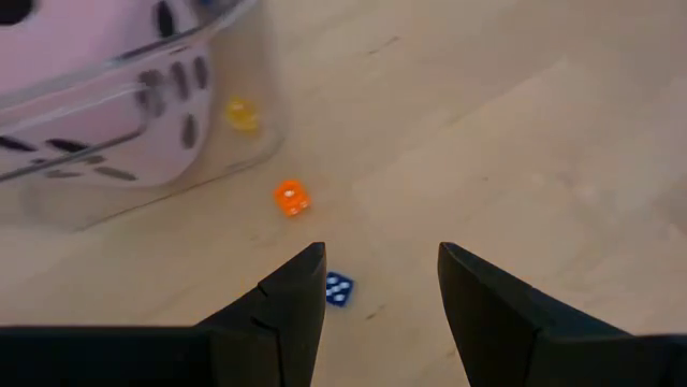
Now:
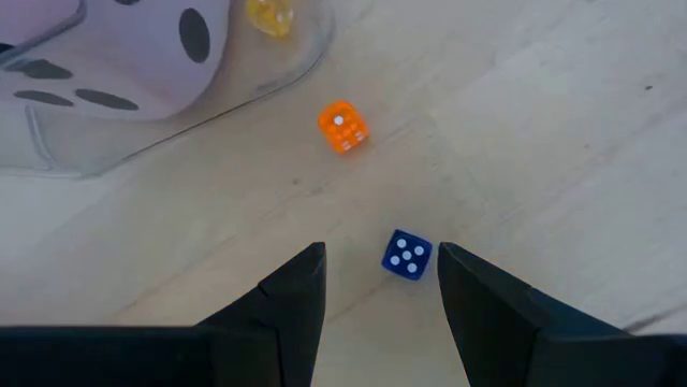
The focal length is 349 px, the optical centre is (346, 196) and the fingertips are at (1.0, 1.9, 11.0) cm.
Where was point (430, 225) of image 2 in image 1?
[353, 267]
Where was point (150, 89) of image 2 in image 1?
[152, 167]
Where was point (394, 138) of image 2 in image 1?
[329, 206]
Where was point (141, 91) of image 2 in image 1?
[146, 168]
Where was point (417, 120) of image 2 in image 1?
[344, 194]
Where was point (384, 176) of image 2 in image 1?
[321, 233]
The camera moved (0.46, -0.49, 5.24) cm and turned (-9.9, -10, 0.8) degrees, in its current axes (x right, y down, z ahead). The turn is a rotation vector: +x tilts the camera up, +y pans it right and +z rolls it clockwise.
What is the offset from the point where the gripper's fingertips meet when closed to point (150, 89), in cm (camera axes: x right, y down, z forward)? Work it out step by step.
In image 1: (152, 167)
Lens distortion: small
Corrected for the turn = (152, 167) rotated by (9.9, 10, -0.8) degrees = (221, 112)
Shift in x = 221 - 150 = 71 px
Pixels from centre = 221 - 346 = -125 px
Depth = (focal length · move right - pixels from centre · move ahead) / shift = (349 · 0.46 - (-125) · 5.24) / 71 = (160.54 - (-655)) / 71 = 815.54 / 71 = 11.5 cm
Right of the camera = (x - centre x) · depth / focal length = (150 - 346) · 11.5 / 349 = -6.5 cm
Down from the camera = (y - centre y) · depth / focal length = (89 - 196) · 11.5 / 349 = -3.5 cm
Offset = (right, down, depth) - fingertips = (-6.5, -3.5, 11.5) - (1.0, 1.9, 11.0) = (-7.5, -5.4, 0.5) cm
Would closing now pinch that exact spot? no
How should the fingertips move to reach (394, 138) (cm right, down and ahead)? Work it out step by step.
In image 1: (329, 206)
Lens distortion: small
Corrected for the turn = (329, 206) rotated by (9.9, 10, -0.8) degrees = (390, 145)
Shift in y = 145 - 138 = 7 px, too small to triangulate
Depth ≈ 13.3 cm
Right of the camera = (x - centre x) · depth / focal length = (394 - 346) · 13.3 / 349 = 1.8 cm
Down from the camera = (y - centre y) · depth / focal length = (138 - 196) · 13.3 / 349 = -2.2 cm
Offset = (right, down, depth) - fingertips = (1.8, -2.2, 13.3) - (1.0, 1.9, 11.0) = (0.8, -4.1, 2.3) cm
Would closing now pinch that exact spot? no
